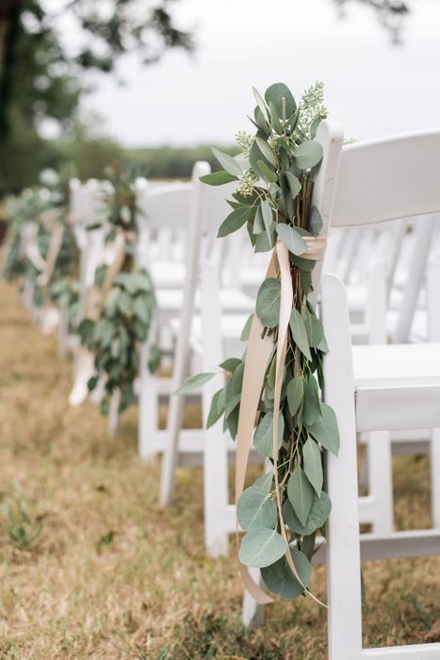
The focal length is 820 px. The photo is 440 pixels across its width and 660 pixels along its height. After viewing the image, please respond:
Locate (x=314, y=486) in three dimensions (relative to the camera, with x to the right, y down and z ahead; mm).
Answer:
(147, 245, 1280)

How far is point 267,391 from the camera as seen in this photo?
1.36m

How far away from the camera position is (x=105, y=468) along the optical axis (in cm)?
302

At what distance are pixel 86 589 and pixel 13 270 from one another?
6660 millimetres

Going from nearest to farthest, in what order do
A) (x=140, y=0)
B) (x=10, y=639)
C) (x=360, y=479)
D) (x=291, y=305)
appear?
(x=291, y=305) < (x=10, y=639) < (x=360, y=479) < (x=140, y=0)

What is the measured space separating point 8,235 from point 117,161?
6.63 metres

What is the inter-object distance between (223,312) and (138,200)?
22.6 inches

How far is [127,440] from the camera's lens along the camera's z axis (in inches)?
134

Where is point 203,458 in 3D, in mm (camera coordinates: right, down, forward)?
(-51, 409, 2611)

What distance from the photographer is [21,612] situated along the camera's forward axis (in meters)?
1.78

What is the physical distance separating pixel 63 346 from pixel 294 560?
13.7ft

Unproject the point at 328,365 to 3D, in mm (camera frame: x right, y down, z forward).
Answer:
(173, 56, 1313)

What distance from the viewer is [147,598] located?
74.0 inches

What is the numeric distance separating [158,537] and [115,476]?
0.62 m

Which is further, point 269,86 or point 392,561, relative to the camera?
point 392,561

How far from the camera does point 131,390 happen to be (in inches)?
125

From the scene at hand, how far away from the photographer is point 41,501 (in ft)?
8.48

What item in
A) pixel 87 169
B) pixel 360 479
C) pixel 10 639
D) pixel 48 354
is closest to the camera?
pixel 10 639

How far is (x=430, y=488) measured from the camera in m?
2.91

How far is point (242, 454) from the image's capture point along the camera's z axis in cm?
143

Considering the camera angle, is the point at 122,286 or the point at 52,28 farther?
the point at 52,28

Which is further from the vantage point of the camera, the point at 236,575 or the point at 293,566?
the point at 236,575

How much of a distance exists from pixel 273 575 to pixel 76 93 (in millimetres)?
27251
